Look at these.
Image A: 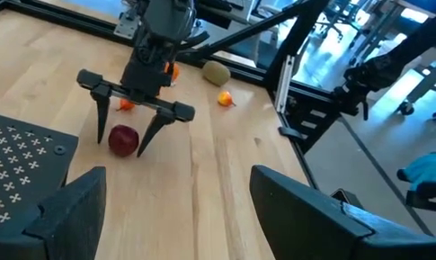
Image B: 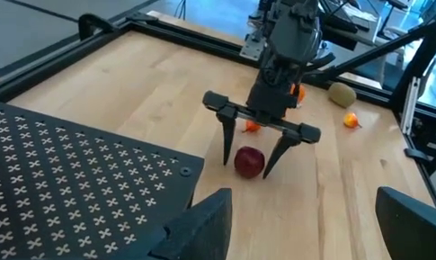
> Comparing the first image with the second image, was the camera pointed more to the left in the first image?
no
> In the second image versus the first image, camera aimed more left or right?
left
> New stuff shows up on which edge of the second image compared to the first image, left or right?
left
